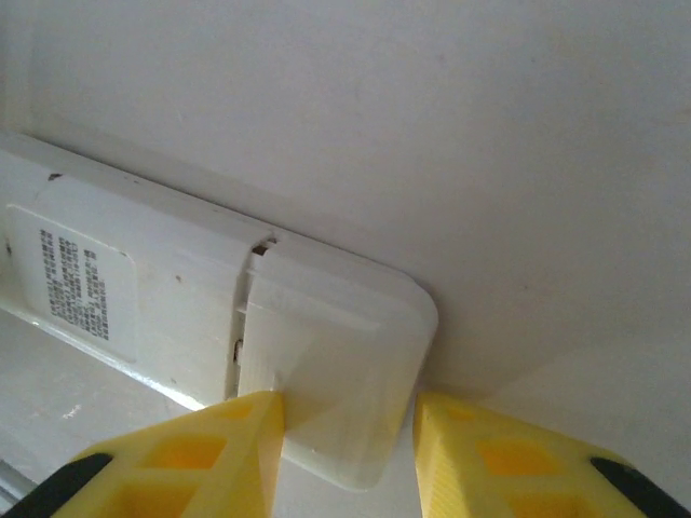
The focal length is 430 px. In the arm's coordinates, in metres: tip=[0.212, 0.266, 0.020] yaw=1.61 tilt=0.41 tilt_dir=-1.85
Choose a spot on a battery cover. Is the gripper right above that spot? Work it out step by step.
Battery cover: at (325, 345)
Going straight down, the gripper lands at: (349, 410)
Error right in the picture ≈ -0.002 m
Error up in the picture ≈ 0.020 m
Picture right, in the arm's axes = (cos(yaw), sin(yaw)) = (cos(1.61), sin(1.61)) = (-0.039, 0.999)
Picture up, in the arm's axes = (-sin(yaw), cos(yaw)) = (-0.999, -0.039)
Move = error right × picture right + error up × picture up = -0.002 × (-0.039, 0.999) + 0.020 × (-0.999, -0.039) = (-0.020, -0.003) m
New position = tip + move = (0.212, 0.266) + (-0.020, -0.003) = (0.192, 0.263) m
Distance to move = √((-0.020)² + (-0.003)²) = 0.02022 m
Lined up (within 0.02 m)? 0.02022 ≥ 0.02, so no
